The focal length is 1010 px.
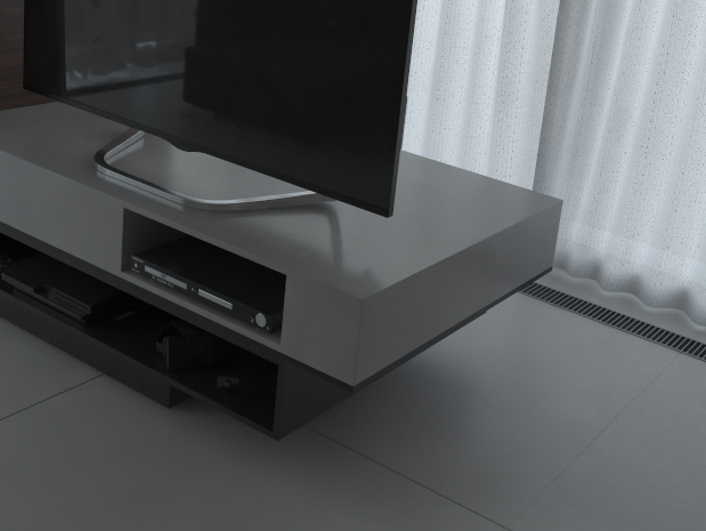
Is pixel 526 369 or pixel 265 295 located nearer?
pixel 265 295

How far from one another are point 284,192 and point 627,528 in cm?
109

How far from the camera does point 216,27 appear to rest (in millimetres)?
2293

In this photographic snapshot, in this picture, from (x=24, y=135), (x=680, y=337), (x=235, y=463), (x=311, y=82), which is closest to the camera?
(x=311, y=82)

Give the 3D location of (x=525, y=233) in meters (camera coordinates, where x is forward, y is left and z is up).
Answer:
(2.48, -0.43, 0.08)

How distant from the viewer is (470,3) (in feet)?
11.2

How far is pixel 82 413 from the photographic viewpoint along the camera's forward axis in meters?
2.46

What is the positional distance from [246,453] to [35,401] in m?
0.53

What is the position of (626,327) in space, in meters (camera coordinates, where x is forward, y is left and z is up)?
(3.15, -0.86, -0.19)

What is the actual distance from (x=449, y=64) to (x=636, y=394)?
4.47ft

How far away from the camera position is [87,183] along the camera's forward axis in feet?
7.88

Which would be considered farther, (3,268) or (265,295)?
(3,268)

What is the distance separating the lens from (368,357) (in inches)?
80.7

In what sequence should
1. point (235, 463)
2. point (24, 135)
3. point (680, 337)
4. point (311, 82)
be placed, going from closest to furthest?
point (311, 82) → point (235, 463) → point (24, 135) → point (680, 337)

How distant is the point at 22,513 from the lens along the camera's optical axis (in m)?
2.13

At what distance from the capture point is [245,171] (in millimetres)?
2582

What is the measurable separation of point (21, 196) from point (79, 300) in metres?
0.29

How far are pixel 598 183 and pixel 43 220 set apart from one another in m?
1.71

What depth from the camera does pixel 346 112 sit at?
6.97ft

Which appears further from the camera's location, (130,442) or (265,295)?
(130,442)

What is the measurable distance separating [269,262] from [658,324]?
1563 millimetres

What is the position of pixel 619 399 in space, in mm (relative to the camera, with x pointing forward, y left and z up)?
(2714, -712, -355)

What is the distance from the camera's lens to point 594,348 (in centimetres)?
297
